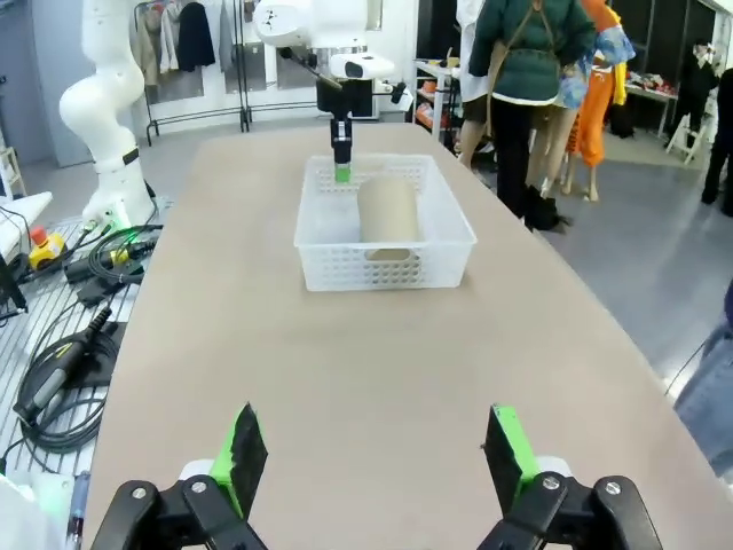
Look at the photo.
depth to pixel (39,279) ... 75 centimeters
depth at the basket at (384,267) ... 48 centimeters
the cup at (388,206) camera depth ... 52 centimeters
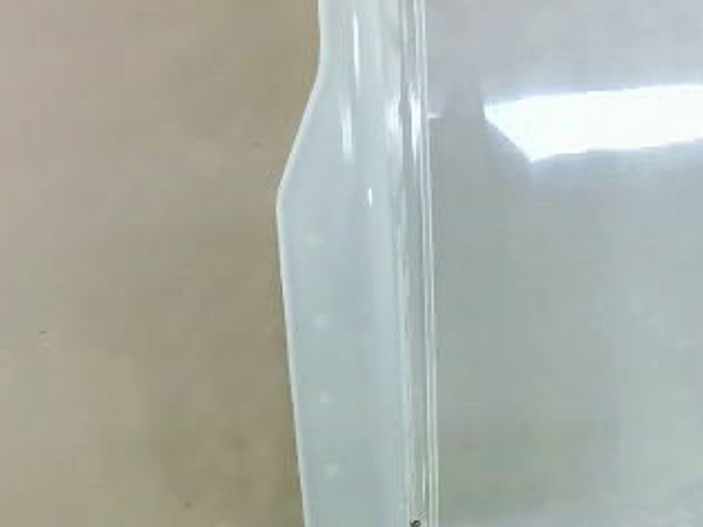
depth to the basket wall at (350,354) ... 9 centimeters
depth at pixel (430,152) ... 16 centimeters
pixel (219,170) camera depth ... 16 centimeters
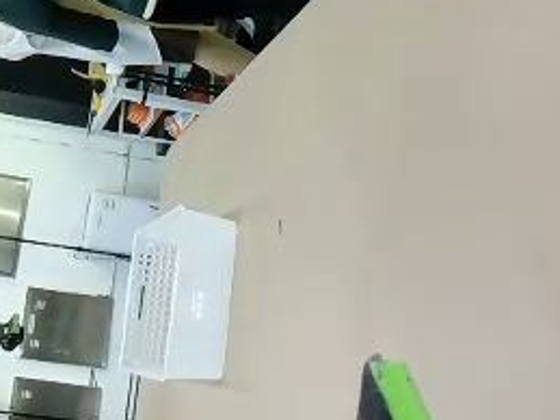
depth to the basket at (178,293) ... 91 centimeters
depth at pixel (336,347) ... 66 centimeters
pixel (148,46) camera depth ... 260 centimeters
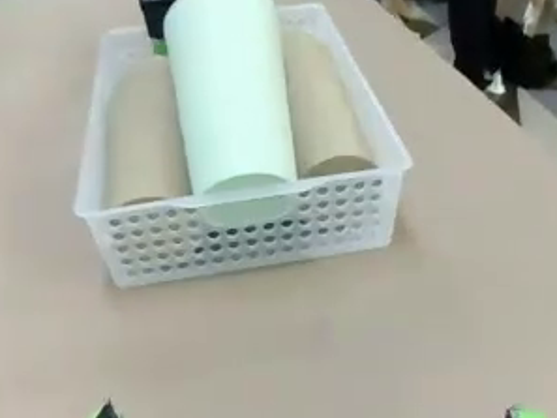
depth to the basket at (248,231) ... 43 centimeters
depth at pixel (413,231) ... 48 centimeters
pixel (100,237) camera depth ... 41 centimeters
